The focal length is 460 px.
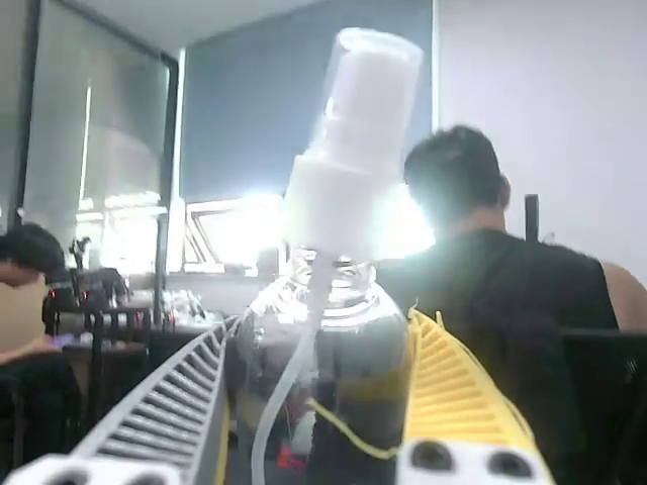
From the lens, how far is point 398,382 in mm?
104

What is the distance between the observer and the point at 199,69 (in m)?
3.268

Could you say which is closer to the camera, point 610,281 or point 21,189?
point 610,281

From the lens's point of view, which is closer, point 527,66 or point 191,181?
point 527,66

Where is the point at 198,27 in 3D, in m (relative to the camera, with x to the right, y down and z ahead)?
(-0.756, -1.398, 3.095)

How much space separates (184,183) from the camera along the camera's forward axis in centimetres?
321.5

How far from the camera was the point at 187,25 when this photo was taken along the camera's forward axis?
3.087 metres

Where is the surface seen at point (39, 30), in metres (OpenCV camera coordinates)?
(-1.610, -1.219, 2.725)

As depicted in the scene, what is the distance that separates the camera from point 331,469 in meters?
0.101

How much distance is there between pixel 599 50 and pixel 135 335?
2336 mm

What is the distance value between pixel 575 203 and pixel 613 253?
0.767 feet

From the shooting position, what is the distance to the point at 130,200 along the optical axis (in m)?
3.106

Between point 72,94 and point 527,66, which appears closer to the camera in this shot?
point 527,66

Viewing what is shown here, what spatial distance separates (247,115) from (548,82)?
1742 mm

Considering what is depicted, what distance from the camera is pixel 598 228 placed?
1.782m

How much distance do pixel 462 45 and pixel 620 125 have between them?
79.6 centimetres

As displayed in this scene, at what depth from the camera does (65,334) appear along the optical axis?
1966 mm
